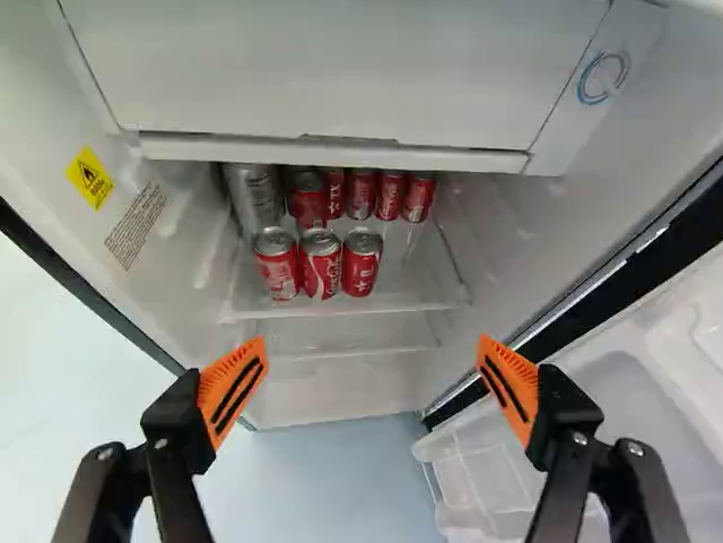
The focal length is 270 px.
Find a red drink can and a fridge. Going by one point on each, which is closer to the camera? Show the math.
Red drink can: pixel (320, 248), depth ≈ 35.8 cm
Fridge: pixel (563, 119), depth ≈ 22.8 cm
Depths: 22.8 < 35.8
Closer to the camera: fridge
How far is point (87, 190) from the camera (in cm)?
17.3
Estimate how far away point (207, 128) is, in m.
0.195
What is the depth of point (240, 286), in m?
0.438
